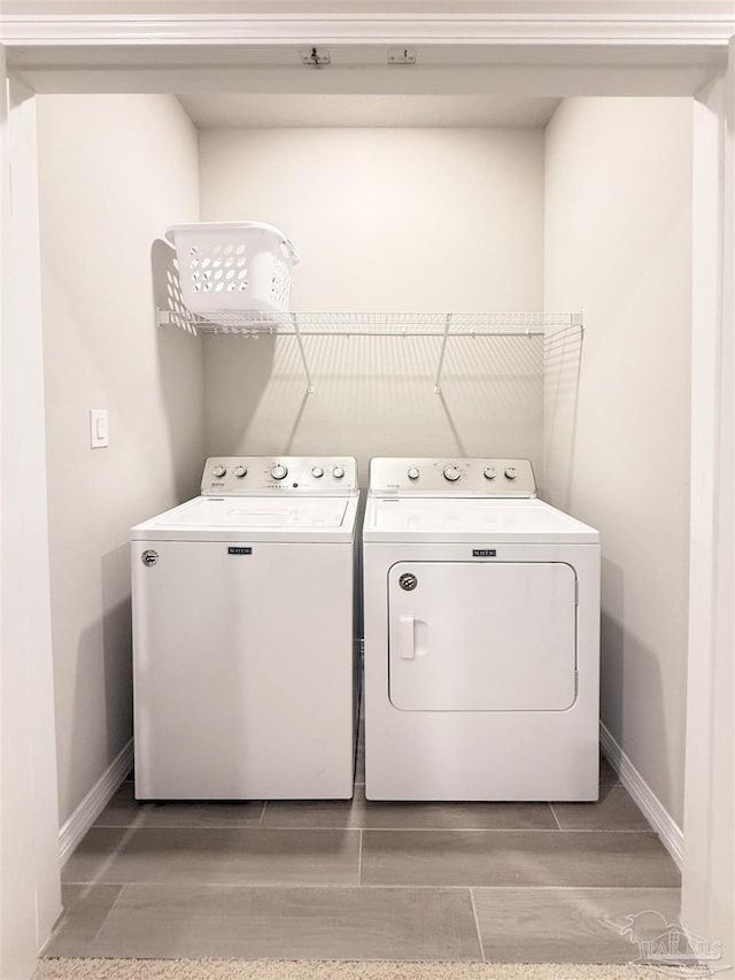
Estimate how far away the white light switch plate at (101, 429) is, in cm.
175.5
